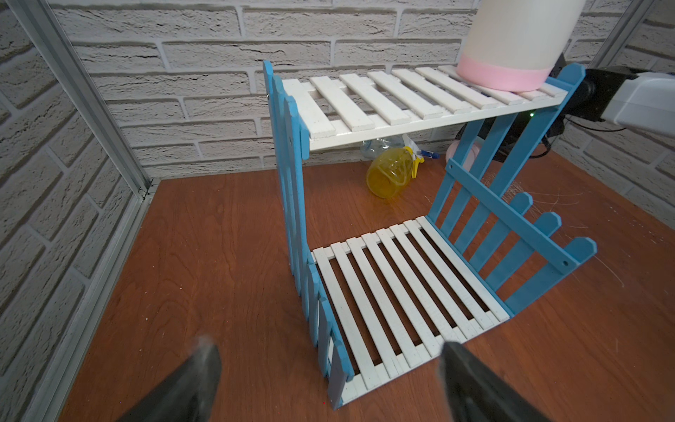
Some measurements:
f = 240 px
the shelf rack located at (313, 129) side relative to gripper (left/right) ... Left.
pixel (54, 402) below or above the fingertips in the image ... Below.
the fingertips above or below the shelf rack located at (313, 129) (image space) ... Below.
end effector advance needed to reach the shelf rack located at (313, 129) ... 11 cm.
